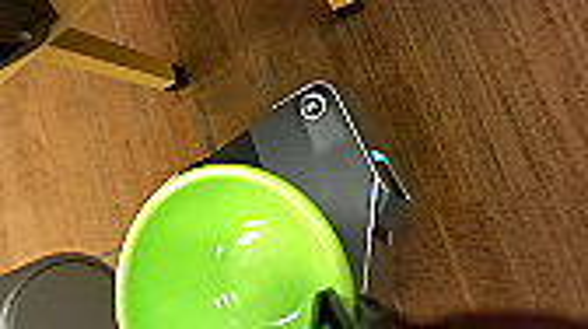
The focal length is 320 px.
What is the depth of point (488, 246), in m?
0.792
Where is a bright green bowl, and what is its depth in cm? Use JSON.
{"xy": [232, 257], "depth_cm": 17.7}
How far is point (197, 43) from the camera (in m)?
1.166
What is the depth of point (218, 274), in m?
0.174
